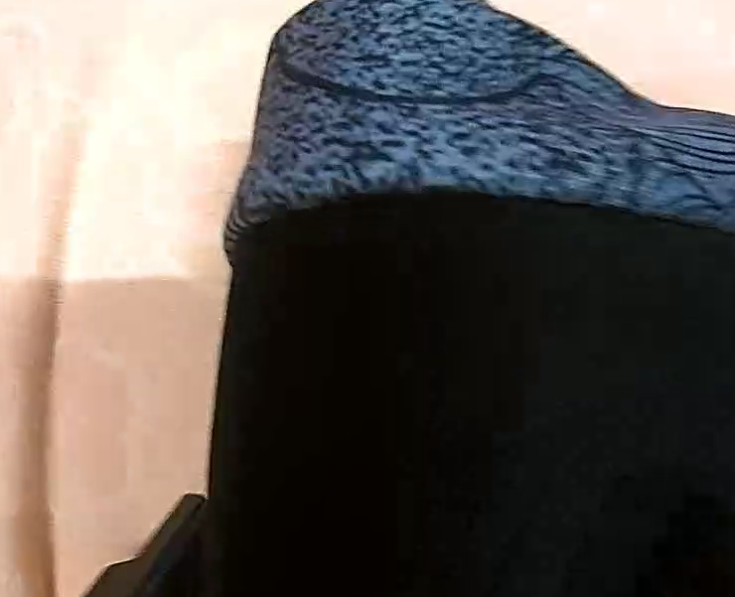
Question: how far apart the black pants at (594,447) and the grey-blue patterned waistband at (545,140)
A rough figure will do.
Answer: ~6 cm

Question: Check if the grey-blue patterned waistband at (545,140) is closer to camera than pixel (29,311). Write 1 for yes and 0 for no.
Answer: 1

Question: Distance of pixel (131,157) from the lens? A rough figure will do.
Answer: ~15 cm

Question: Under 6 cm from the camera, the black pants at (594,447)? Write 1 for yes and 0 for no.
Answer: 0

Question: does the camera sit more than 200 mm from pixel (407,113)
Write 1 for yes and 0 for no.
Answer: 0

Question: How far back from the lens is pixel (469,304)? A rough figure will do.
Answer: ~10 cm

